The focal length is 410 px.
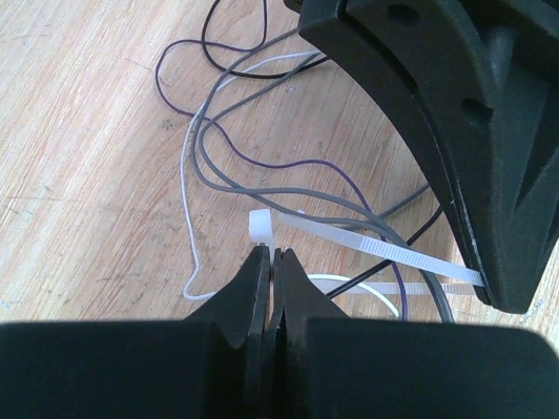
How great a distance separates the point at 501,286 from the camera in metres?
0.13

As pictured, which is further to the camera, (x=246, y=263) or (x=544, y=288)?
(x=544, y=288)

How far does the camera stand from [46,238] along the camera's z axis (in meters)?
0.28

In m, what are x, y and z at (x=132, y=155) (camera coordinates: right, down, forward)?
(-0.104, -0.038, 0.289)

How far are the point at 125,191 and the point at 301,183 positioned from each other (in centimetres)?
12.2

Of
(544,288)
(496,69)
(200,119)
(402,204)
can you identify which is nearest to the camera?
(496,69)

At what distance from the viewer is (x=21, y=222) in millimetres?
291

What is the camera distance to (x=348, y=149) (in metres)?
0.25

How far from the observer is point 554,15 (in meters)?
0.10

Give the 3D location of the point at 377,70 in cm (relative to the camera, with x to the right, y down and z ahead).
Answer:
(2.7, -3.8, 11.4)

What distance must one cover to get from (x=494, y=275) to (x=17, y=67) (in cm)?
42.1

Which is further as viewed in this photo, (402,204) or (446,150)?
(402,204)

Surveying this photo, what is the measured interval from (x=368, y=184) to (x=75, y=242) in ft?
0.64

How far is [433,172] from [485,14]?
5.2 centimetres

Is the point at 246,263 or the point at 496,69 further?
the point at 246,263

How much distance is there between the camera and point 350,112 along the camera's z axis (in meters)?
0.26

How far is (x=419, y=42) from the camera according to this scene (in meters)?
0.09

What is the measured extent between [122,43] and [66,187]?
0.449 feet

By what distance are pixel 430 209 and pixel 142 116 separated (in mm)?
212

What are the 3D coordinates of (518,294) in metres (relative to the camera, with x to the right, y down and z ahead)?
(0.079, 0.028, 0.137)

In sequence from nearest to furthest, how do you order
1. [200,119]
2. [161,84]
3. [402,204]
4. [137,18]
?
[402,204] < [200,119] < [161,84] < [137,18]

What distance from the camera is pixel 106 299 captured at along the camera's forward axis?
0.808 ft

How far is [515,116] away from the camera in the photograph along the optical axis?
0.379ft
